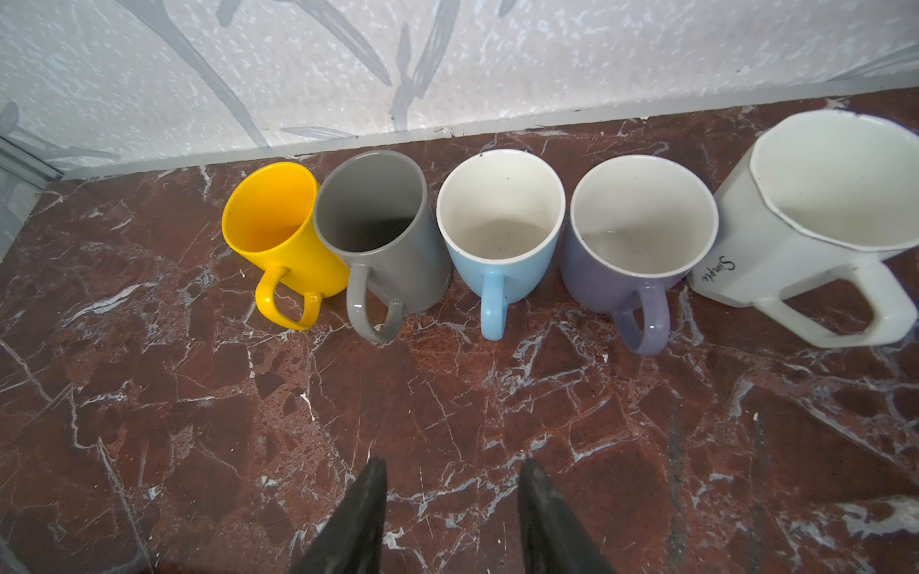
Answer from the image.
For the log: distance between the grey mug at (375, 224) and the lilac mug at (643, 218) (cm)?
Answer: 21.7 centimetres
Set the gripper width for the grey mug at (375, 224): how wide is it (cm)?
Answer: 6.7 centimetres
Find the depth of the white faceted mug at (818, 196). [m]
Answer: 0.209 metres
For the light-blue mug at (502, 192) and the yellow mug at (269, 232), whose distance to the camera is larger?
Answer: The yellow mug
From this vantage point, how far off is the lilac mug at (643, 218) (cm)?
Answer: 25.7 centimetres
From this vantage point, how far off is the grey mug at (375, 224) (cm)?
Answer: 27.1 centimetres
